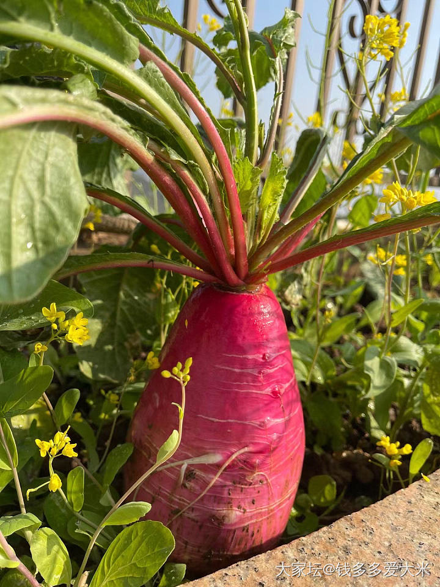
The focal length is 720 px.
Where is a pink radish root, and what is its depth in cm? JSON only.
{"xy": [223, 431], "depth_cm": 43.0}
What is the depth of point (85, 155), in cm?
52.9
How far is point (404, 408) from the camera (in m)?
0.571
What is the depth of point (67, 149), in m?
0.326
